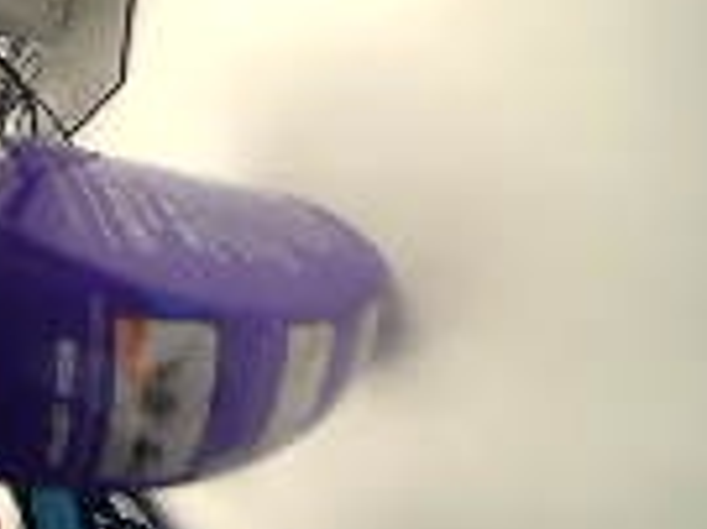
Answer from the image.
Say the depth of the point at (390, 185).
11.8 cm
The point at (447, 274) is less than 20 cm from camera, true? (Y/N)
Y
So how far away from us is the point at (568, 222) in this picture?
9.5 cm
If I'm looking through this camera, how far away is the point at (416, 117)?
11.3 cm
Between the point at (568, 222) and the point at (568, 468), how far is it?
6.3 cm
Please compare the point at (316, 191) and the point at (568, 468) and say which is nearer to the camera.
The point at (568, 468)
